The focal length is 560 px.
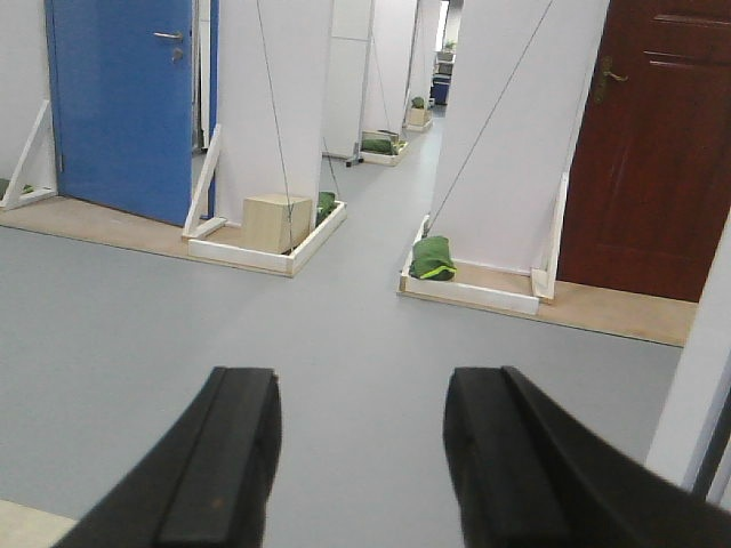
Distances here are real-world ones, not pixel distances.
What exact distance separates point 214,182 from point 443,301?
1.51 metres

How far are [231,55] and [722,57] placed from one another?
2.37m

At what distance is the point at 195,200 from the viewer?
9.986 feet

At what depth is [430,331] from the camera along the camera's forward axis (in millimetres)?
2363

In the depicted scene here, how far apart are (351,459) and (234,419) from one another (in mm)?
1568

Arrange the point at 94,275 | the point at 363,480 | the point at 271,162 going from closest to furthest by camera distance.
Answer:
1. the point at 363,480
2. the point at 94,275
3. the point at 271,162

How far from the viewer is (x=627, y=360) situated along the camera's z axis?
7.652 feet

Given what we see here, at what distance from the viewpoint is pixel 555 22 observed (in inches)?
105.07

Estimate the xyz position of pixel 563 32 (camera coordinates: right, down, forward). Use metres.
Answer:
(0.939, -1.050, 2.677)

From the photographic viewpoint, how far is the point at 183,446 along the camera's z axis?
9.3 centimetres

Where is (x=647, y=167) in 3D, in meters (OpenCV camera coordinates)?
(1.393, -0.435, 2.802)

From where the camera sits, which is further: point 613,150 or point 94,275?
point 613,150

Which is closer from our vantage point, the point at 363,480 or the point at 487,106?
the point at 363,480

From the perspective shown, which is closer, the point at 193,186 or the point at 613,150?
the point at 613,150

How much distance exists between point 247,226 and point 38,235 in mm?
1082

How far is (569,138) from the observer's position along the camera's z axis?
9.269 ft

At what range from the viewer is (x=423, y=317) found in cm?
247.0

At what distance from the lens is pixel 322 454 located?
1580 mm

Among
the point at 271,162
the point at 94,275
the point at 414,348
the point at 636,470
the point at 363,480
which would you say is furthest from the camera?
the point at 271,162

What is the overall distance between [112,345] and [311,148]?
4.986ft

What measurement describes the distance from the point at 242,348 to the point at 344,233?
1.52m

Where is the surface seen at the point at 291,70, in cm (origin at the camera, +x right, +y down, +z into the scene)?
(-37.4, -96.6, 295.2)

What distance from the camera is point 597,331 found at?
254.8 cm
